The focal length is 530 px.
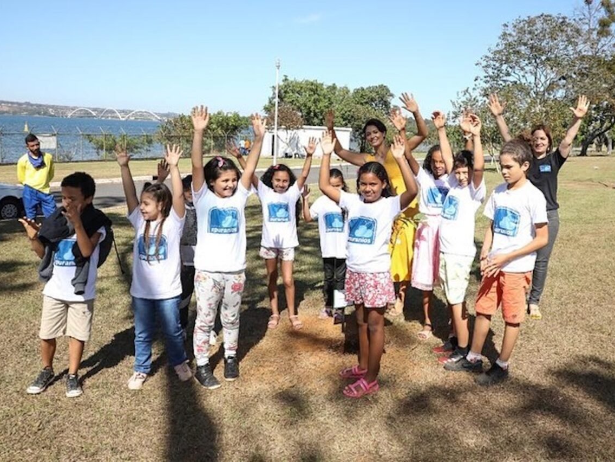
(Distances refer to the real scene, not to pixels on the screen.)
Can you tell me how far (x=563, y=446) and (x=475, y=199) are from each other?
6.65 feet

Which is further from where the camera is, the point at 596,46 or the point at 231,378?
the point at 596,46

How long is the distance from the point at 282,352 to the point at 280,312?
111 centimetres

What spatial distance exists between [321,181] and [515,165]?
1438 mm

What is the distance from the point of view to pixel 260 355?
15.2 feet

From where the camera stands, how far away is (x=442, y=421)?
11.9 feet

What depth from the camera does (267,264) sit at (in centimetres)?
532

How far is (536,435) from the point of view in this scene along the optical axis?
138 inches

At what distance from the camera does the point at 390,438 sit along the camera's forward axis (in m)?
3.42

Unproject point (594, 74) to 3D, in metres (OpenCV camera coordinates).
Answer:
(17.02, -9.31, 31.51)

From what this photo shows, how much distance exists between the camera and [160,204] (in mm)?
3798

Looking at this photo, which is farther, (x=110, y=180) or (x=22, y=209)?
(x=110, y=180)

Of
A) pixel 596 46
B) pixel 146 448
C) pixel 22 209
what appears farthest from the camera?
pixel 596 46

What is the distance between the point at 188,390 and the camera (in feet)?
13.1

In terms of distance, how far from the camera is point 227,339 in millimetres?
4148

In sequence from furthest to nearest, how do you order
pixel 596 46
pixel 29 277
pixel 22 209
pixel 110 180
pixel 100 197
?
pixel 596 46, pixel 110 180, pixel 100 197, pixel 22 209, pixel 29 277

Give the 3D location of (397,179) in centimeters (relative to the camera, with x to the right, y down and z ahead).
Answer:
(91, -52, 533)

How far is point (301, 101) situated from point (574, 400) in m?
48.8

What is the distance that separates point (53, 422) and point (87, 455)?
496 mm

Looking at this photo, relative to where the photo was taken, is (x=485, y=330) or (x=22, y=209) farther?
(x=22, y=209)

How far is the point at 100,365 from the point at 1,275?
3293 millimetres

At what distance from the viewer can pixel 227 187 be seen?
3.94m

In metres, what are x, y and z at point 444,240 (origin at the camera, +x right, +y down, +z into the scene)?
(1.19, 0.08, 4.58)
